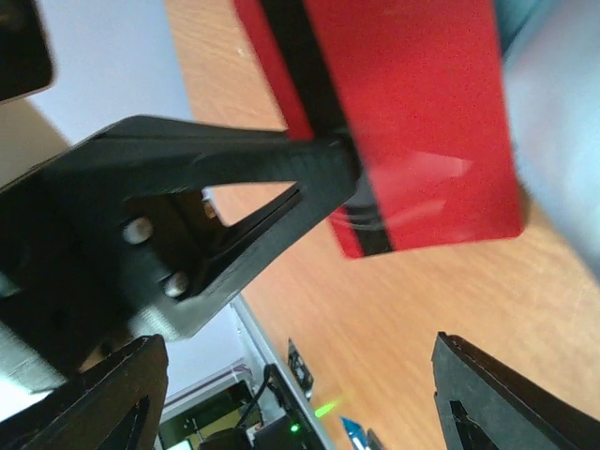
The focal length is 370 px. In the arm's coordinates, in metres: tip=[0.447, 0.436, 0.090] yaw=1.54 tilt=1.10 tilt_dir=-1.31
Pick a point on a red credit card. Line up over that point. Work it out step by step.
Red credit card: at (400, 77)
Spot straight below the gripper: (486, 262)
Error right in the picture ≈ -0.025 m
Error up in the picture ≈ 0.056 m
Picture right, in the arm's axes = (cos(yaw), sin(yaw)) = (cos(1.54), sin(1.54)) = (0.031, 1.000)
Picture up, in the arm's axes = (-sin(yaw), cos(yaw)) = (-1.000, 0.031)
Move = error right × picture right + error up × picture up = -0.025 × (0.031, 1.000) + 0.056 × (-1.000, 0.031) = (-0.057, -0.023) m
New position = tip + move = (0.447, 0.436) + (-0.057, -0.023) = (0.390, 0.413) m
Distance to move = √((-0.057)² + (-0.023)²) = 0.061 m
Lined up before the move (within 0.02 m)? 0.061 ≥ 0.02, so no
